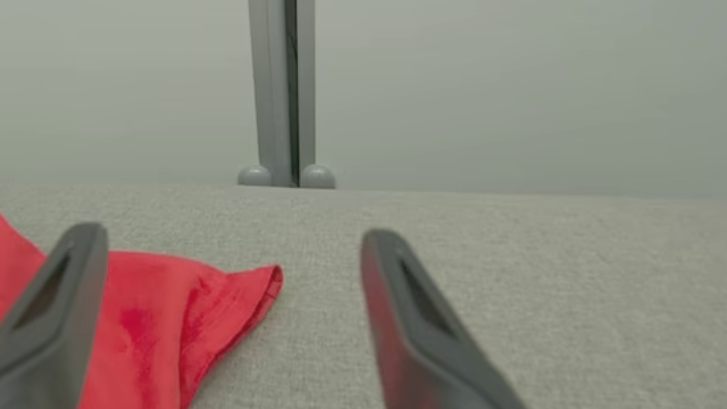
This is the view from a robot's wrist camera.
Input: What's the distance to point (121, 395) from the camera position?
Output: 0.212 m
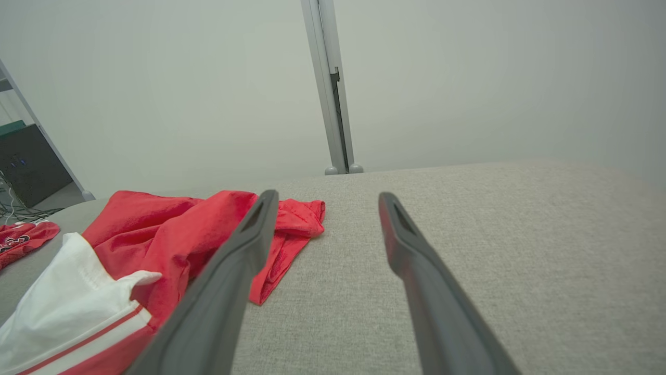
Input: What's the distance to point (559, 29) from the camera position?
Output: 0.474 m
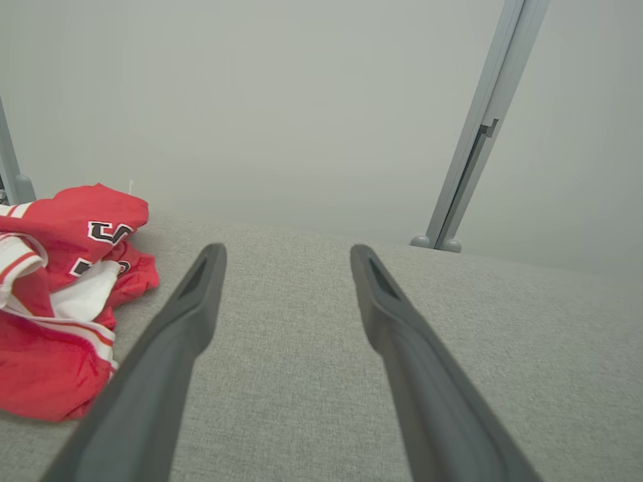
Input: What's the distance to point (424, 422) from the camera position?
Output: 0.060 m
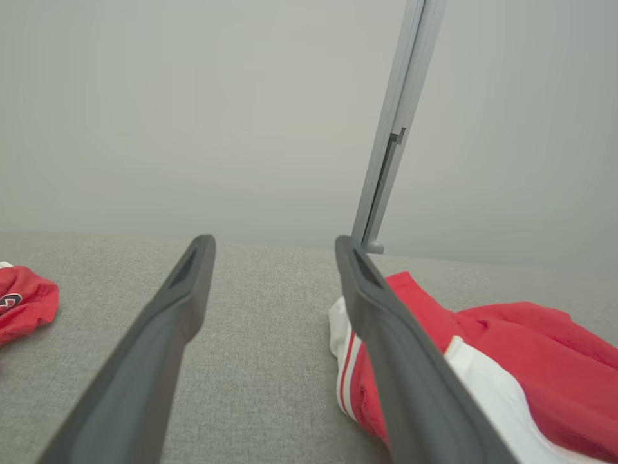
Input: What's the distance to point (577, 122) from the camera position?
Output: 0.663 m
